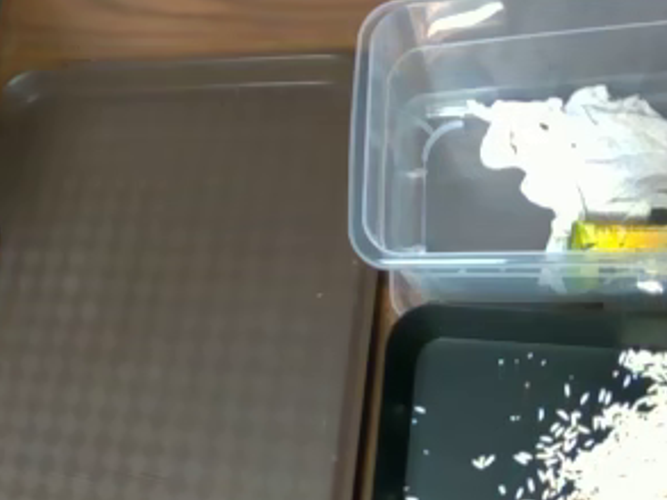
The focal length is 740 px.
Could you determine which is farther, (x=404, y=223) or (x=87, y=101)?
(x=87, y=101)

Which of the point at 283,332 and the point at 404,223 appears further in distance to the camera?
the point at 283,332

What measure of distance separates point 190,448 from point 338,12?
0.288 meters

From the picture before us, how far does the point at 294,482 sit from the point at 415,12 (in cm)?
25.0

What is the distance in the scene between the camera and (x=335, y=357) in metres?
0.410

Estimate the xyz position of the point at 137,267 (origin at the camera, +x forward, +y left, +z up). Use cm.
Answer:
(46.0, 12.3, -1.1)

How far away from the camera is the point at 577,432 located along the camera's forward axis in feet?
1.210

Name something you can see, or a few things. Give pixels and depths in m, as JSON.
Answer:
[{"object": "napkin", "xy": [631, 148], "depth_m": 0.385}]

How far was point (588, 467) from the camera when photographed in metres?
0.362

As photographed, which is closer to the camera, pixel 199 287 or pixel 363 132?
pixel 363 132

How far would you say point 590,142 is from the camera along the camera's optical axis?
15.47 inches

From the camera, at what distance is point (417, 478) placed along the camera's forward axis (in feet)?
1.250

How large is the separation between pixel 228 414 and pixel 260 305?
0.066 meters

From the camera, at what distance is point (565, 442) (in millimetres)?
369

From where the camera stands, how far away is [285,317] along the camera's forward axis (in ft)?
1.396

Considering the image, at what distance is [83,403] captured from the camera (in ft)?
1.438

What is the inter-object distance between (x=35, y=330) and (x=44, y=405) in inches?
1.96

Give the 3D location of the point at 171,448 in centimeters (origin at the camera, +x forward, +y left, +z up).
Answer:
(41.6, 9.3, -11.5)
